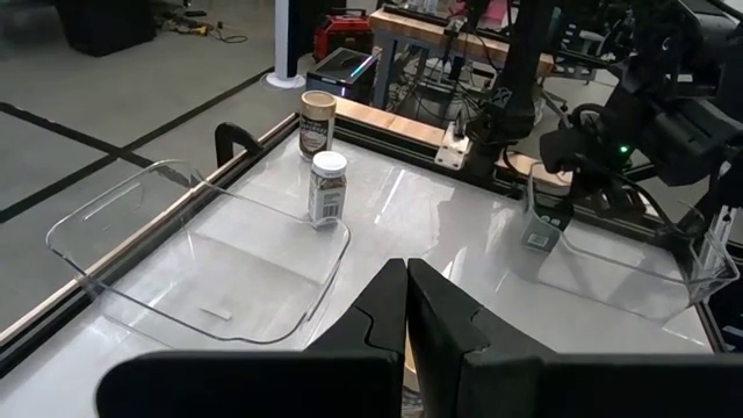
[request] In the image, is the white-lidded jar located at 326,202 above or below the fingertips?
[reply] The white-lidded jar located at 326,202 appears above the fingertips in the image.
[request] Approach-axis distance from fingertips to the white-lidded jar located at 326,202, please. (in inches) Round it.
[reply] I'd say 16 in.
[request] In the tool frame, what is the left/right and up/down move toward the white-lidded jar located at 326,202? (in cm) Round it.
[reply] You'd move 8 cm left and 11 cm down.
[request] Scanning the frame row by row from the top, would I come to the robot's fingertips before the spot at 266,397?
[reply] Yes.
